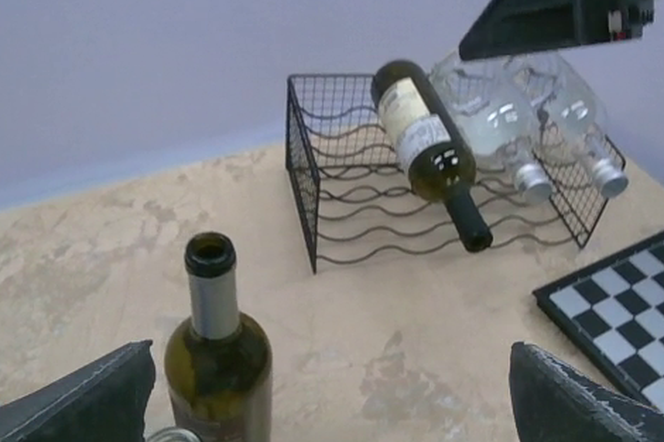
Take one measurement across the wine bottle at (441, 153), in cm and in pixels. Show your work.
Physical size ≈ 7.0 cm
Opposite edges: (405, 172), (464, 142)
Size in pixels = sqrt((464 - 405)^2 + (172 - 142)^2) = 66 px
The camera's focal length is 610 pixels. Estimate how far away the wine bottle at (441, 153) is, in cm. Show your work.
Depth = focal length * physical size / size in pixels = 610 * 7.0 / 66 = 64.7 cm
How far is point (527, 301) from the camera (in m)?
0.735
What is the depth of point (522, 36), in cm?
34.9
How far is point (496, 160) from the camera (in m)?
0.693
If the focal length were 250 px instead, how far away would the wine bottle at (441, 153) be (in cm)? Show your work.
Depth = focal length * physical size / size in pixels = 250 * 7.0 / 66 = 26.5 cm
